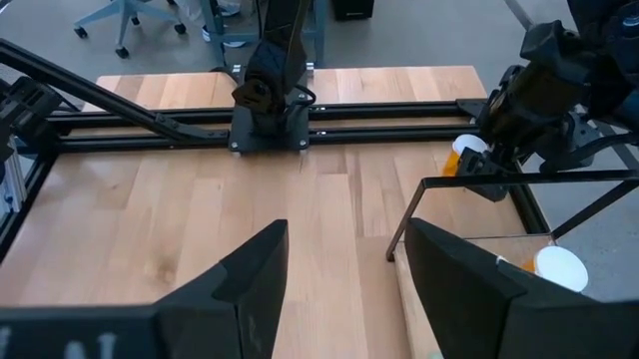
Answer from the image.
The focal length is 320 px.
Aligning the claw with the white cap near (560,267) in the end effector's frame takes nine inches to the right and five inches down.
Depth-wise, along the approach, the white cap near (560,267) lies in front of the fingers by six inches.
